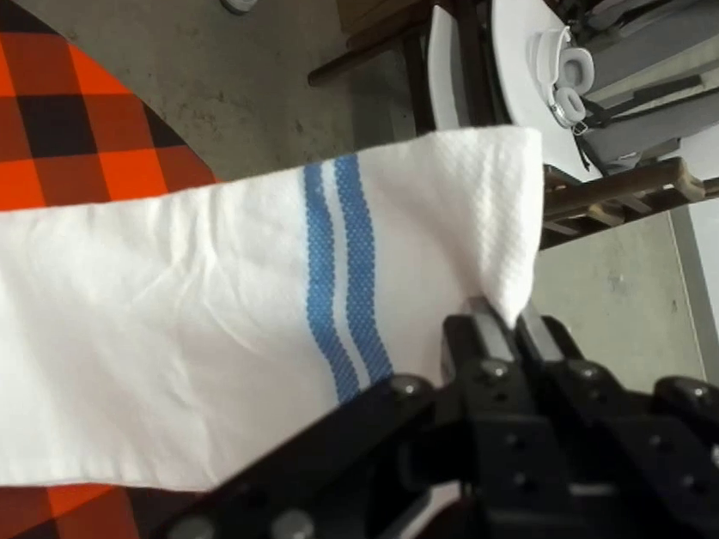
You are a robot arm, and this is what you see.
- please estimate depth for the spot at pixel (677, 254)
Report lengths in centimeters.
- 299.9 cm
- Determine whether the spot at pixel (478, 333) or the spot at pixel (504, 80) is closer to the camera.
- the spot at pixel (478, 333)
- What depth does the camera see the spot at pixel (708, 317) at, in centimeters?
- 292.7 cm
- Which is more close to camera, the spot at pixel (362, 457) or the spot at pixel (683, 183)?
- the spot at pixel (362, 457)
